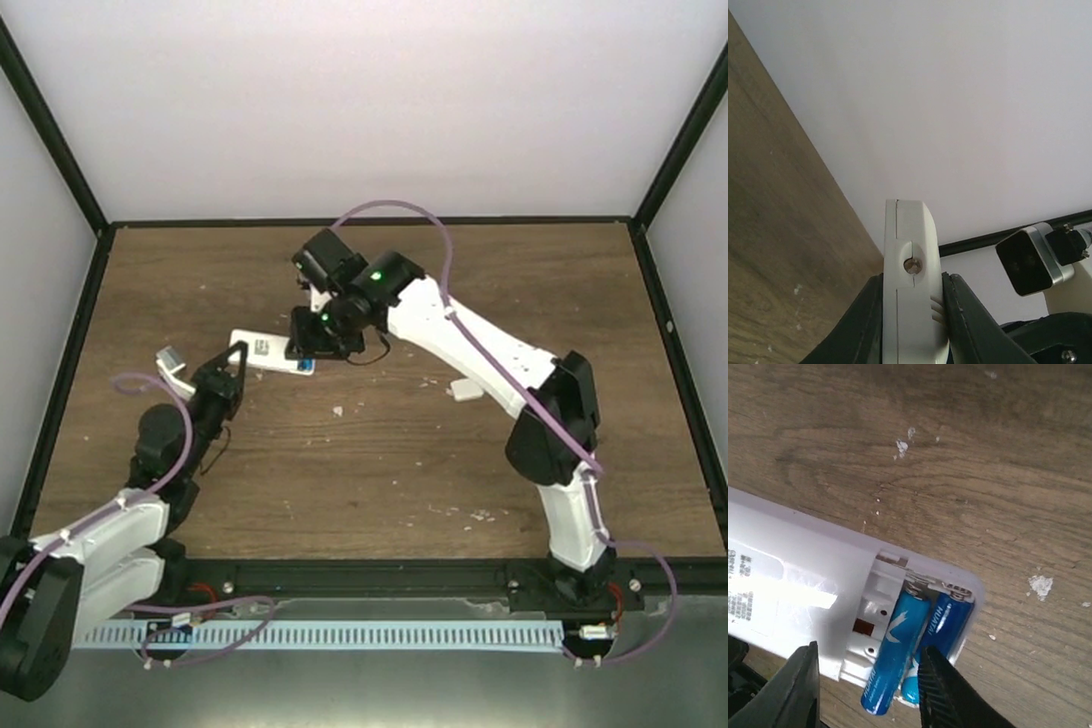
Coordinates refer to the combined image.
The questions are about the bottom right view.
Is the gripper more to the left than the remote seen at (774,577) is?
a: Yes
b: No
b
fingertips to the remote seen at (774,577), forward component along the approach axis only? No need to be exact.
15 millimetres
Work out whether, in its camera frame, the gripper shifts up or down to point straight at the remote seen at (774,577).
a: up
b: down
a
